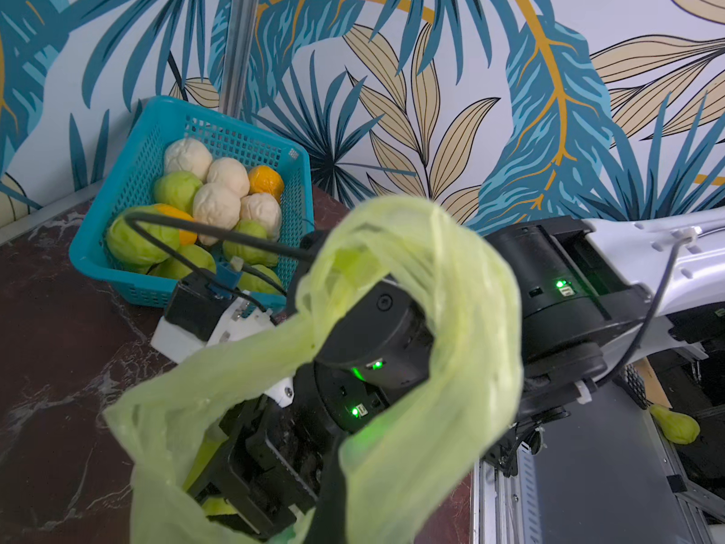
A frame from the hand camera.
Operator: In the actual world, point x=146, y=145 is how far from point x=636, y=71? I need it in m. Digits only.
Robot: 0.761
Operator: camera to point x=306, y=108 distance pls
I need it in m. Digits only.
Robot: 0.675
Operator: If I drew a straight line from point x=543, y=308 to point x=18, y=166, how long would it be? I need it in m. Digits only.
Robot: 0.592
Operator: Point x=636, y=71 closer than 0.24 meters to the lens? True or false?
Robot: false
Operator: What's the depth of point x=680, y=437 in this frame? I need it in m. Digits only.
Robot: 0.769
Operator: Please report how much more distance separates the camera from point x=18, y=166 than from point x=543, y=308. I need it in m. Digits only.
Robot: 0.213
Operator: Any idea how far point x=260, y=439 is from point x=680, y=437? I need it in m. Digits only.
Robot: 1.070
